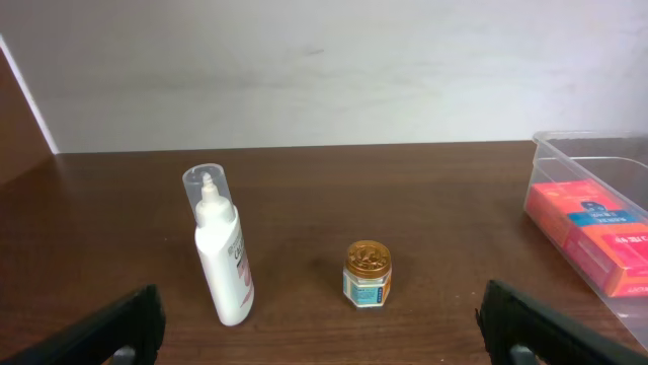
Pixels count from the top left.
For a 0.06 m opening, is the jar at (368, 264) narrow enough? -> Yep
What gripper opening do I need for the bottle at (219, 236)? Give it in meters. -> ~0.033 m
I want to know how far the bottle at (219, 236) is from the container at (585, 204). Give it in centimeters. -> ~34.0 cm
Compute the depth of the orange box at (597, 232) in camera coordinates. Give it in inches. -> ~11.9 in
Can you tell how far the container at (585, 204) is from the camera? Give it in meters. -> ~0.317 m
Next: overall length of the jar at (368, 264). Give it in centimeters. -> ~5.9 cm
